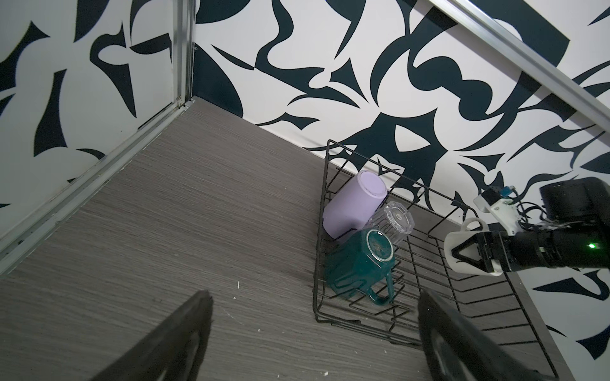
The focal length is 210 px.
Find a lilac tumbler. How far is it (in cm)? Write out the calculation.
Pixel: (350, 209)
Edges: (329, 235), (378, 176)
Size in pixels = sqrt((378 - 329)^2 + (235 - 176)^2) = 77 px
Real size: about 14.4 cm
Depth = focal length * real size / size in pixels = 210 * 14.4 / 77 = 39.3 cm
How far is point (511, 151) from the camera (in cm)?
58.9
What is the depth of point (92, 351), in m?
0.232
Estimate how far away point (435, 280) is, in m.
0.520
